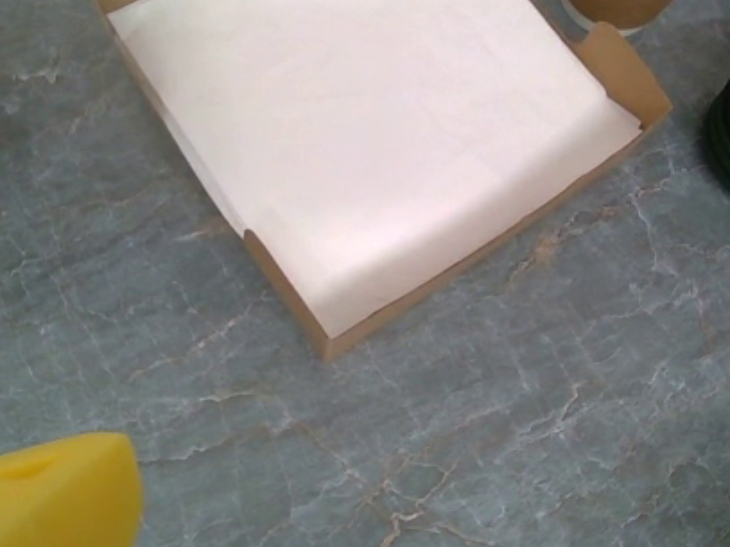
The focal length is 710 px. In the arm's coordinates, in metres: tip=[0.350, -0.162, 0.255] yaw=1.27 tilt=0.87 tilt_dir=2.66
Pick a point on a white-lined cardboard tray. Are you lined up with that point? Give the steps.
White-lined cardboard tray: at (625, 72)
Going straight down, the gripper lands at: (332, 492)
Offset right in the image ≈ 0.140 m
Offset up in the image ≈ 0.203 m
Image right, in the arm's axes = (cos(yaw), sin(yaw)) = (cos(1.27), sin(1.27)) = (0.296, 0.955)
Image up, in the arm's axes = (-sin(yaw), cos(yaw)) = (-0.955, 0.296)
Move = offset right × image right + offset up × image up = 0.140 × (0.296, 0.955) + 0.203 × (-0.955, 0.296) = (-0.152, 0.194) m
Goal = tip + move = (0.350, -0.162) + (-0.152, 0.194) = (0.198, 0.032) m
Length of the move = √((-0.152)² + 0.194²) = 0.246 m
Lined up (within 0.02 m)? 0.246 ≥ 0.02, so no
